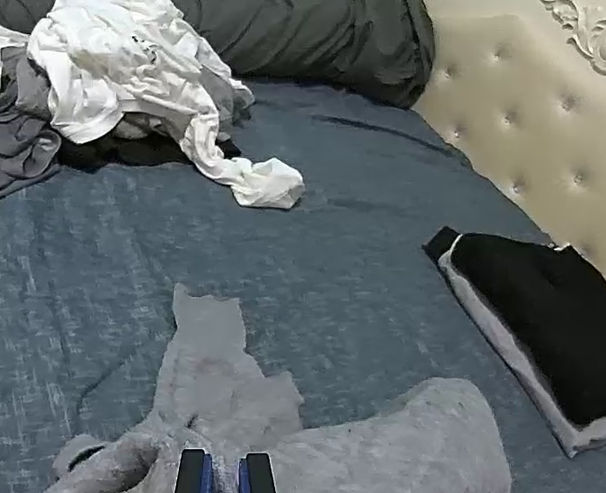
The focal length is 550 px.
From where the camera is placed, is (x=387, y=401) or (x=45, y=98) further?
(x=45, y=98)

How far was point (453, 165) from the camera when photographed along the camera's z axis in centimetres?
107.9

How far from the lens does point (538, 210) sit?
0.99 meters

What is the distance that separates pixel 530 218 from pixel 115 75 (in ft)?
2.53

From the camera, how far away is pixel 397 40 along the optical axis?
3.678 feet

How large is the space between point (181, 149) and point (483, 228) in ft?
1.68

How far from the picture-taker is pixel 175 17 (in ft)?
2.49

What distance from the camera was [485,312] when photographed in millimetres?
688

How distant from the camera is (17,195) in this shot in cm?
54.8

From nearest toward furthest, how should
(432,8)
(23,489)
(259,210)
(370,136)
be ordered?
1. (23,489)
2. (259,210)
3. (370,136)
4. (432,8)

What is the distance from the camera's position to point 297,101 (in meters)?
1.07

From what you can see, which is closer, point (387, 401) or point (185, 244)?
point (387, 401)

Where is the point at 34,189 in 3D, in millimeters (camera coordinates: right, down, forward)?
(-297, -71, 567)

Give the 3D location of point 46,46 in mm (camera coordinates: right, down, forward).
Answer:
(-313, -264, 615)

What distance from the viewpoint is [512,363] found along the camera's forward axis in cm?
63.8

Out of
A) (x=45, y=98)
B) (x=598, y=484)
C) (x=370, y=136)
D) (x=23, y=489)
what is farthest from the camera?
(x=370, y=136)

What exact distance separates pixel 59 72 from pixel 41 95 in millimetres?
37

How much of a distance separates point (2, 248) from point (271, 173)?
1.213ft

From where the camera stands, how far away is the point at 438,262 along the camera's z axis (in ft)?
2.54

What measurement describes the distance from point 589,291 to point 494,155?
0.43 meters

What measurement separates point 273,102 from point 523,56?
51.1 cm

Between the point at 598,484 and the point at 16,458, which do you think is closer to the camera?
the point at 16,458

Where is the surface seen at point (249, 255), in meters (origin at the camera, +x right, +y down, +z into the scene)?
(-0.061, 0.011, 0.630)
